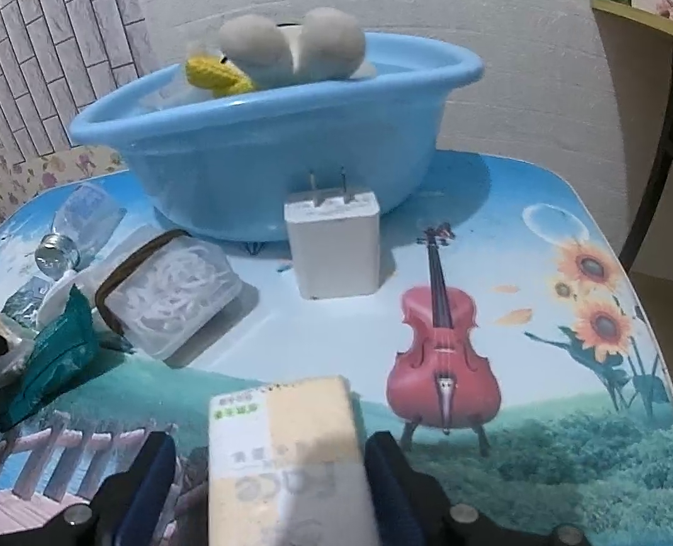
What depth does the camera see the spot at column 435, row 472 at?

0.114 metres

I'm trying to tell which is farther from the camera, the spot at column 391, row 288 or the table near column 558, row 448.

the spot at column 391, row 288

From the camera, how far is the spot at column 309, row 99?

0.123 metres

